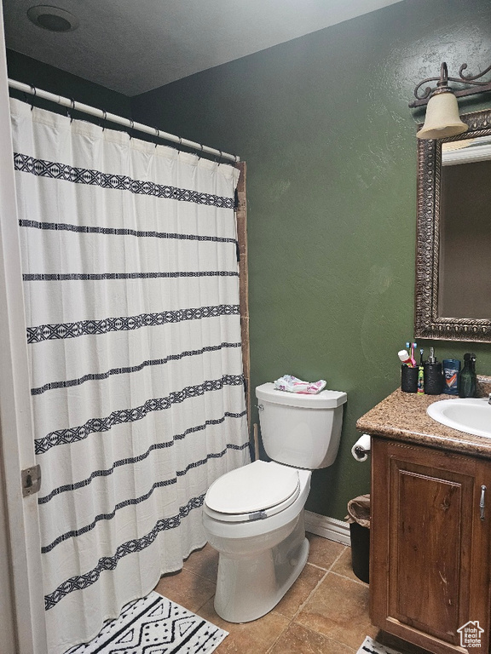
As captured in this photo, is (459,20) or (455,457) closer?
(455,457)

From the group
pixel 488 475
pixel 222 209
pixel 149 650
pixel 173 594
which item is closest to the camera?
pixel 488 475

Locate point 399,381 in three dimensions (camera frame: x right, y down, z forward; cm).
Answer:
(72, 25, 212)

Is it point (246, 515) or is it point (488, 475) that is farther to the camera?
point (246, 515)

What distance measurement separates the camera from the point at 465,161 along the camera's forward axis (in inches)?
73.2

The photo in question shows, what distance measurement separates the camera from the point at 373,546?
63.2 inches

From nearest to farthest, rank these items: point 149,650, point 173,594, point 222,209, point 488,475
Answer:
point 488,475
point 149,650
point 173,594
point 222,209

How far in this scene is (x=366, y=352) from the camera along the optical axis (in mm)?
2199

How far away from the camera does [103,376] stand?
1782mm

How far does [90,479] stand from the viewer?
176cm

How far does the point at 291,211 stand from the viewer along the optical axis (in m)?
2.36

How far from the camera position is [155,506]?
2.04m

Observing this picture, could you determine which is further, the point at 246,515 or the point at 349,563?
the point at 349,563

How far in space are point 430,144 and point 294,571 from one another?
200 cm

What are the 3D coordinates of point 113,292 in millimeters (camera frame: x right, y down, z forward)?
(-536, -140, 1839)

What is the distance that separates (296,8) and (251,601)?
2550 millimetres

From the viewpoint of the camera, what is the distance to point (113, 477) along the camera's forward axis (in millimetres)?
1852

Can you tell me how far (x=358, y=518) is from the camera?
1.99 m

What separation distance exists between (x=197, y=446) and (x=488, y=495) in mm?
1366

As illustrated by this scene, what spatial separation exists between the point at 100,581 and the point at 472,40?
2618mm

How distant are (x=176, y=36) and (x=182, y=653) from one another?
269 cm

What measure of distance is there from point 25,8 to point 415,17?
66.6 inches

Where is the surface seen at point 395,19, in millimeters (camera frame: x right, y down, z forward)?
(651, -1341, 1967)
